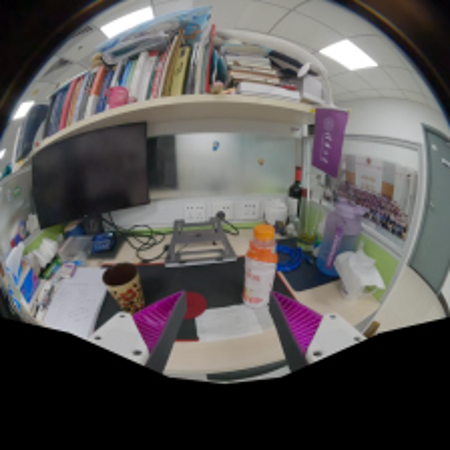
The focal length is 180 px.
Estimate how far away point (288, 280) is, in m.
0.452
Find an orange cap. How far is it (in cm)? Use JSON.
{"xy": [262, 232], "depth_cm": 28.9}
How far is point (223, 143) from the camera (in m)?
0.647
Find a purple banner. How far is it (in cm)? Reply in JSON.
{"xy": [330, 123], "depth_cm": 36.0}
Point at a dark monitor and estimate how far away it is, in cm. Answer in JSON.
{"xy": [101, 171], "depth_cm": 49.1}
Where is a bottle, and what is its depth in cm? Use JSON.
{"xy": [262, 258], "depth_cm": 30.4}
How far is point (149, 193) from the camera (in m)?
0.675
